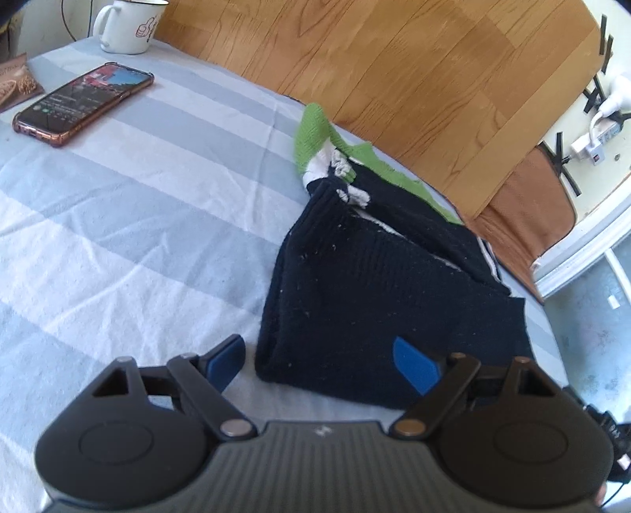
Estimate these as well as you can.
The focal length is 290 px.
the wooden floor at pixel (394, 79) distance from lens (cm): 41
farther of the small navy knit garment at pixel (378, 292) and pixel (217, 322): small navy knit garment at pixel (378, 292)
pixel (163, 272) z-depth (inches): 6
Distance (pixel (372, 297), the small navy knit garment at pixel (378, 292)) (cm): 1
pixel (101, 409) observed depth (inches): 2
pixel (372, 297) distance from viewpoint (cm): 22
